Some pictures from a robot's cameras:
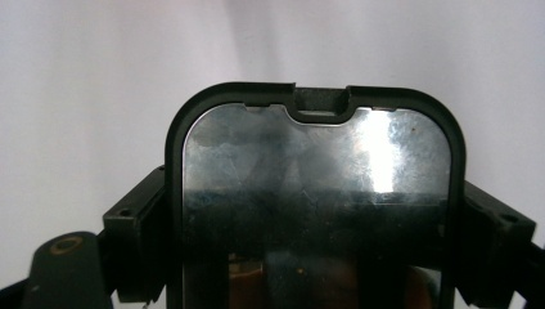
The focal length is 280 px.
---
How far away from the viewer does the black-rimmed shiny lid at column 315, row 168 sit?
71 mm

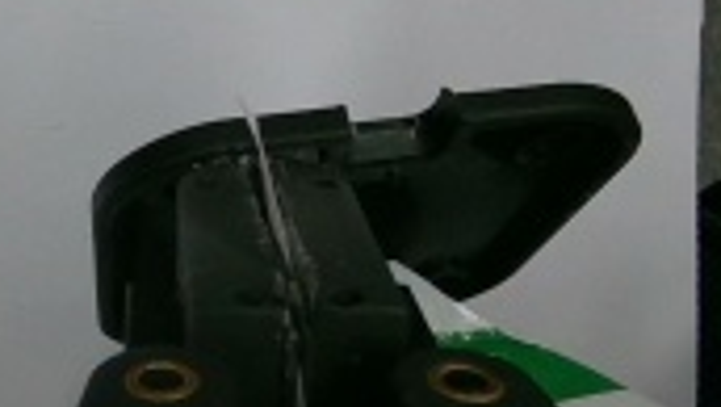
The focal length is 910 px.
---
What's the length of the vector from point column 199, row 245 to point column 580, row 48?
243 mm

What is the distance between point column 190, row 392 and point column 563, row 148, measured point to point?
53 mm

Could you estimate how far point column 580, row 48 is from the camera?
307 mm

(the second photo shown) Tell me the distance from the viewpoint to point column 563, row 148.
104 mm

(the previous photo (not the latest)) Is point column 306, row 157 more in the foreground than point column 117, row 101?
Yes

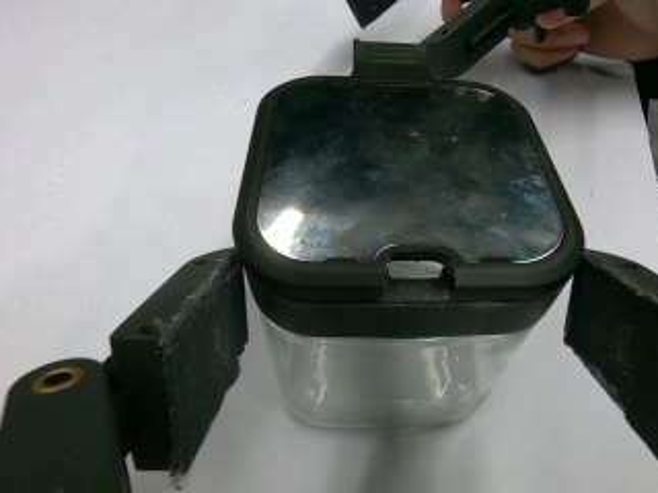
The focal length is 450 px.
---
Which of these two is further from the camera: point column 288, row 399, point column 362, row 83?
Point column 288, row 399

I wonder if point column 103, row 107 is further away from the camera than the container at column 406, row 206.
Yes

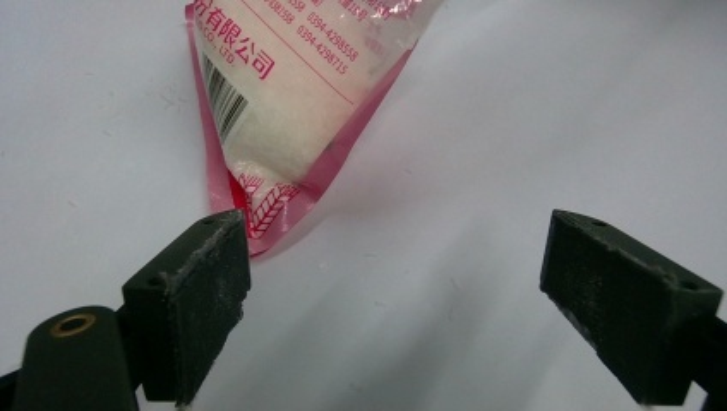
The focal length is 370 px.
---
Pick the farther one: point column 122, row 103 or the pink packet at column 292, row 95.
Point column 122, row 103

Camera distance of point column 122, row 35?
202 mm

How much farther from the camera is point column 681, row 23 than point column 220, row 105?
129 mm

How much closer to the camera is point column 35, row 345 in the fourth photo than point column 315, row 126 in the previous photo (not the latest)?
39 mm

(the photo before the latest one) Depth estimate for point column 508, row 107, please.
101 mm

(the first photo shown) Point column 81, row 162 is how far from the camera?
192 mm

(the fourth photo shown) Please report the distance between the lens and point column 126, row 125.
167 mm

